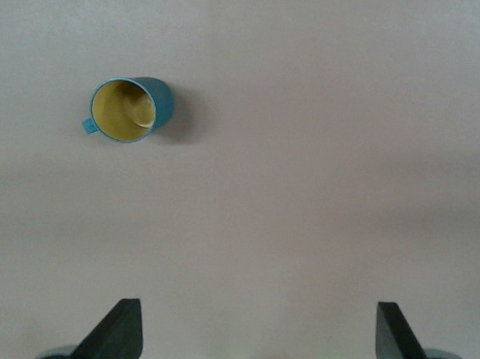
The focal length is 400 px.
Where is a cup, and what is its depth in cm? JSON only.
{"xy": [129, 107], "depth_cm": 58.4}
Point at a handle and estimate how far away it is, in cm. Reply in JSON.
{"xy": [91, 128], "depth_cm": 52.1}
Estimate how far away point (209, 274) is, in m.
0.656
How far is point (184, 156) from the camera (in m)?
0.606
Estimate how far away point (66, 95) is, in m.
0.583
